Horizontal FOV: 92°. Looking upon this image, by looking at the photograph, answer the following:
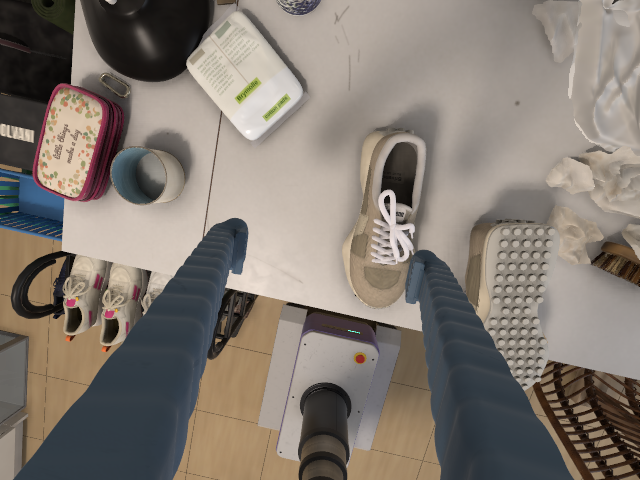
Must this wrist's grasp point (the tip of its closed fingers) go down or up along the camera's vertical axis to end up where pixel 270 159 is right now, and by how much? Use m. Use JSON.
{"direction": "up", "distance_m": 0.146}

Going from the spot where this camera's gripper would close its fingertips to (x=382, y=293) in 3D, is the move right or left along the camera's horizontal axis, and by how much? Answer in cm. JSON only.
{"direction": "right", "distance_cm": 8.8}

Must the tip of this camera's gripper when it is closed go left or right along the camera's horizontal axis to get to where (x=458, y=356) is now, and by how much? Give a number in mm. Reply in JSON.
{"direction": "right", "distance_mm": 45}

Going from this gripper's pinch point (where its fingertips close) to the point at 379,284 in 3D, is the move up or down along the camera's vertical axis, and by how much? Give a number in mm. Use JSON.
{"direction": "down", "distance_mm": 49}

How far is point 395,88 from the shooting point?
466mm

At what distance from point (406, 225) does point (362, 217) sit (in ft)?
0.235

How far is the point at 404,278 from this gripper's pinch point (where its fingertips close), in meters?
0.210

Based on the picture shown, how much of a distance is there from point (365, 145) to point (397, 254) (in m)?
0.171

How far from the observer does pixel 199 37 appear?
0.450 metres

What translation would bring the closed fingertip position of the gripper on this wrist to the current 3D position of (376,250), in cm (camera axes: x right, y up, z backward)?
(7.3, 0.3, -13.8)

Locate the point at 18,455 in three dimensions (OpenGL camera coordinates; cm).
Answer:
(-152.8, -109.2, -156.8)

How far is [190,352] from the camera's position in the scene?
9.4 cm

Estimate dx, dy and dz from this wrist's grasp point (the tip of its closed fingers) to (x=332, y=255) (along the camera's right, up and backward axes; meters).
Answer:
(0.014, -0.008, -0.216)

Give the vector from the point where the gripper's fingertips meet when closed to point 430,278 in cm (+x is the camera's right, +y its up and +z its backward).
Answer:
(7.5, -1.1, 7.2)

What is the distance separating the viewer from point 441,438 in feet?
0.335

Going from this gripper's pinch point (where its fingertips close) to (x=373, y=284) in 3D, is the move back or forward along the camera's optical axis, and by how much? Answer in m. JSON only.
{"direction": "forward", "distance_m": 0.164}

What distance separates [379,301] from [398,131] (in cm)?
25.1

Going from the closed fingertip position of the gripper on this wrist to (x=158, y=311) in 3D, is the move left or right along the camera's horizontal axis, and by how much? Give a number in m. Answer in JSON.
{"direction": "left", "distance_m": 0.065}

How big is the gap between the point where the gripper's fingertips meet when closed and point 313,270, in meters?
0.226

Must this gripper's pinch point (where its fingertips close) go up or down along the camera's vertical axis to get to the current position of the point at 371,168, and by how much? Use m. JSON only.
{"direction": "up", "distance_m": 0.116}
